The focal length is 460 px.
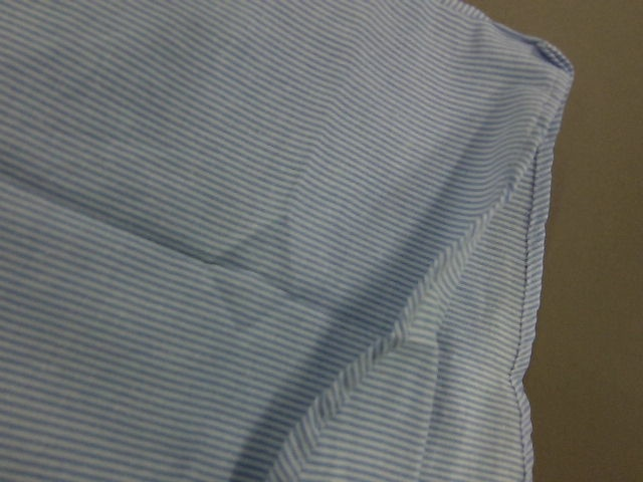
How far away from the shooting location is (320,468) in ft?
0.497

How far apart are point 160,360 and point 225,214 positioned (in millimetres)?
50

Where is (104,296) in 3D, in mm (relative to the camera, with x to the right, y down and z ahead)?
(-64, 17, 137)

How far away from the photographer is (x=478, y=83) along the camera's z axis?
0.197m

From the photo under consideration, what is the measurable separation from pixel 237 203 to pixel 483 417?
12.5 cm

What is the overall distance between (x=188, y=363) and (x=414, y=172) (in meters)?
0.108

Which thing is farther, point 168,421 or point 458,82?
point 458,82

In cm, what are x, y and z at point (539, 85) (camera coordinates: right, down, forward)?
(9.5, -6.8, 20.4)

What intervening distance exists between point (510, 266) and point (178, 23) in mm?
156

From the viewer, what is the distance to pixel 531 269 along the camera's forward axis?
196mm

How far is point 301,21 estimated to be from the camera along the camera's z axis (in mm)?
170

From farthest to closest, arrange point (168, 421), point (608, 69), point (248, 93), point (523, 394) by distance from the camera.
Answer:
point (608, 69), point (523, 394), point (248, 93), point (168, 421)

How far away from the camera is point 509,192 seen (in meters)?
0.194

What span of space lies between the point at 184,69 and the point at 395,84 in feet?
0.262

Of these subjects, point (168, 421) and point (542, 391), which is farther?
point (542, 391)

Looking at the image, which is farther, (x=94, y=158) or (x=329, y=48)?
(x=329, y=48)

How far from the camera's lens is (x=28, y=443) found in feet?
0.412

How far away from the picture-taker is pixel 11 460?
12.4cm

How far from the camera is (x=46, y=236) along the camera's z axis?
13.3 centimetres

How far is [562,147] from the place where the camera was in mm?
213

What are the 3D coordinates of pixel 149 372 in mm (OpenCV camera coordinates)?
(-52, 40, 139)

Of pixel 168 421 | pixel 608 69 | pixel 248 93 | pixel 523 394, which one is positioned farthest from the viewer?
pixel 608 69

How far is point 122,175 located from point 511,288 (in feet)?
0.503
